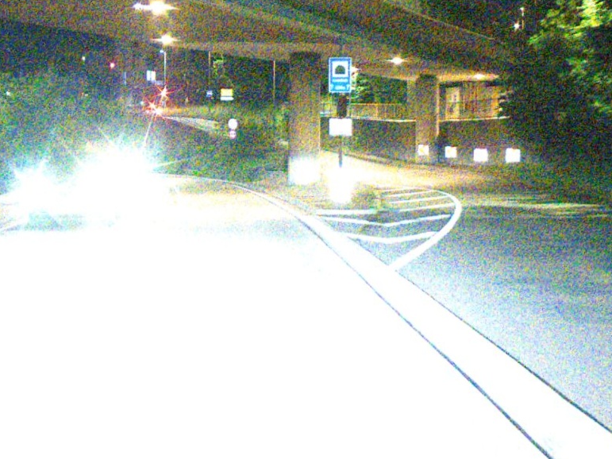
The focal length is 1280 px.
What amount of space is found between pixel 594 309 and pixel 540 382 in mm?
4105

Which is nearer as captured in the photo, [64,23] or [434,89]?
[64,23]

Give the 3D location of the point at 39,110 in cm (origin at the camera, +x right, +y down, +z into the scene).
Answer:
(-929, -395, 4434)

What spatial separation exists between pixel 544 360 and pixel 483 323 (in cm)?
181

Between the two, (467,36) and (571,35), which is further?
(467,36)

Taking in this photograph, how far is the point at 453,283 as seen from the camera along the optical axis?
48.6 feet

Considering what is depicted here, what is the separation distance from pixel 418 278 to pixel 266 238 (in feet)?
24.6

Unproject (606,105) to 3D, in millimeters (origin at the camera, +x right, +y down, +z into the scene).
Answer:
(8356, -3297, 35752)

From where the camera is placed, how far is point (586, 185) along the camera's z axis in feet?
135

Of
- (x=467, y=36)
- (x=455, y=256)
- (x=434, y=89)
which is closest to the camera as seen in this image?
(x=455, y=256)

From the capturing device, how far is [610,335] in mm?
10749

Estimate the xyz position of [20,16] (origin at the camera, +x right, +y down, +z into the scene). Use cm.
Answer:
(-855, -607, 3793)

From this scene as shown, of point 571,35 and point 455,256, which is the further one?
point 571,35

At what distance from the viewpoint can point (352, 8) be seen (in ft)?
144

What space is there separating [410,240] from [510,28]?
33851 mm

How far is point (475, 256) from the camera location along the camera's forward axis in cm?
1824

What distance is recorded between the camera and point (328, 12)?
43.4 meters

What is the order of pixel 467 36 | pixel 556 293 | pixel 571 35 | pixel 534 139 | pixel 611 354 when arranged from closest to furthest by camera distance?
pixel 611 354, pixel 556 293, pixel 571 35, pixel 534 139, pixel 467 36

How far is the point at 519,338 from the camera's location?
10551 millimetres

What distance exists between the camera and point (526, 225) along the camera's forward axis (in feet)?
84.0

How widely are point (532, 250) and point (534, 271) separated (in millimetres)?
3421

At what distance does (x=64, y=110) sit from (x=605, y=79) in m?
18.8

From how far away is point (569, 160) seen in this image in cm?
4719
